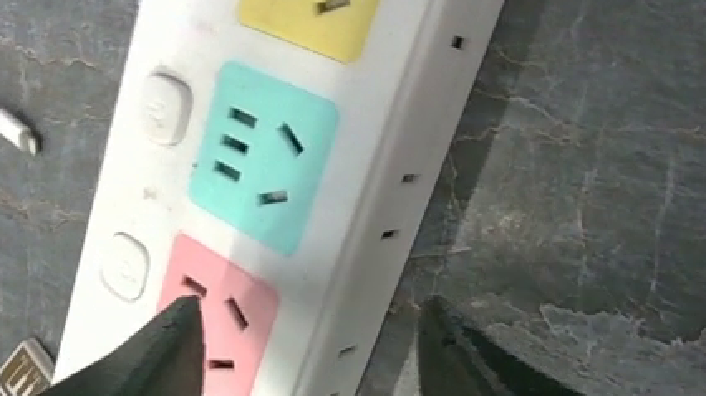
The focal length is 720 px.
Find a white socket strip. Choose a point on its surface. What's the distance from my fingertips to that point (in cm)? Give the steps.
Where the fingertips would meet: at (310, 310), depth ≈ 15.0 cm
White socket strip: at (319, 90), depth ≈ 14.4 cm
Ahead = object depth - fingertip depth = 14.4 - 15.0 = -0.6 cm
Right of the fingertips ≈ 0.2 cm
Down from the fingertips ≈ -4.5 cm
Distance = √(ahead² + right² + down²) = √((-0.6)² + 0.2² + (-4.5)²) = 4.5 cm
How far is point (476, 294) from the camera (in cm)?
16.1
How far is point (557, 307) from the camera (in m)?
0.15
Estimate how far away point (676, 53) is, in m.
0.13
